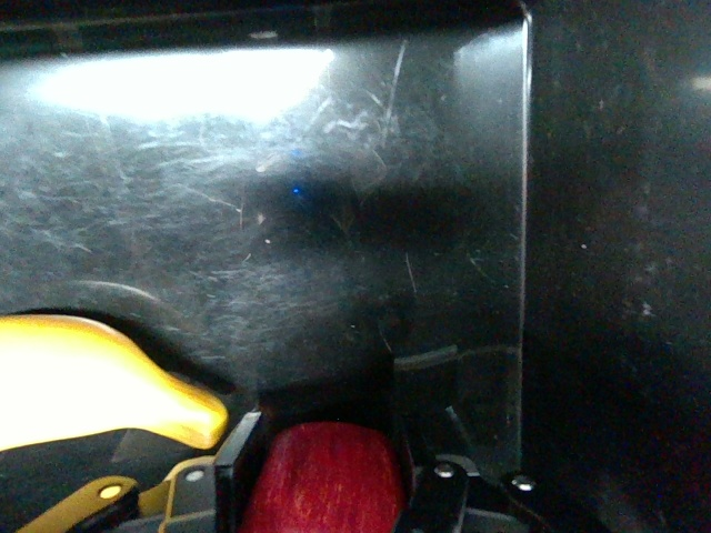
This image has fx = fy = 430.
What distance is the apple at pixel (322, 480) from the camera at? Answer: The range from the camera to the apple at pixel (322, 480) is 12.1 cm.
From this vantage point, how far off is pixel (598, 303)? Answer: The camera sees pixel (598, 303) at a depth of 12.8 cm.
The scratched tray floor at pixel (333, 222) is how far from the camera? Answer: The camera sees the scratched tray floor at pixel (333, 222) at a depth of 15.1 cm.
Tell me the distance from the camera to pixel (467, 332). Answer: The depth at pixel (467, 332) is 17.1 cm.
Calculate the distance from the scratched tray floor at pixel (333, 222) to the apple at pixel (322, 480). Answer: A string stretched from the scratched tray floor at pixel (333, 222) to the apple at pixel (322, 480) would measure 8.2 cm.
Work out how far pixel (381, 345) is from the camera's viewpoint. Answer: The camera sees pixel (381, 345) at a depth of 16.8 cm.
Could you estimate how far pixel (496, 231) is from the camera? Answer: Seen from the camera, pixel (496, 231) lies at a depth of 15.9 cm.
Pixel (362, 192) is how far from pixel (356, 207)? Answer: Between pixel (356, 207) and pixel (362, 192), the distance is 0.5 cm.
